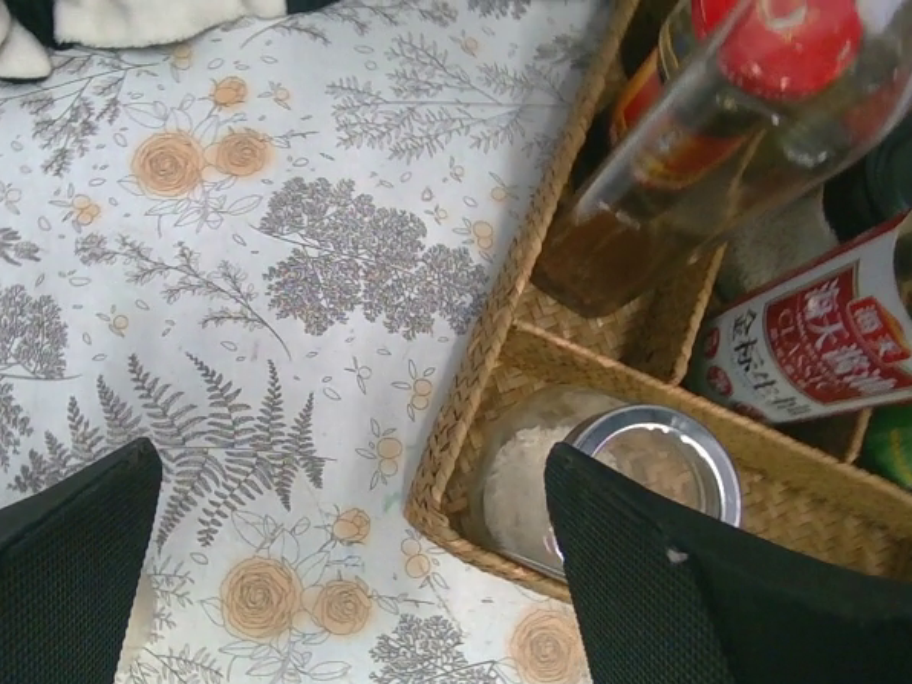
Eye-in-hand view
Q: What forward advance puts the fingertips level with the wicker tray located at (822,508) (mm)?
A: 87 mm
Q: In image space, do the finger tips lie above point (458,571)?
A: yes
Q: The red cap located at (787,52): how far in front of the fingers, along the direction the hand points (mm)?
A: 108 mm
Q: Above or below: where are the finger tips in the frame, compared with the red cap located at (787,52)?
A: below
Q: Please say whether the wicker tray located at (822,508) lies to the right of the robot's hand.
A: yes
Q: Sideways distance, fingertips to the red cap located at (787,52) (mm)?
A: right by 123 mm
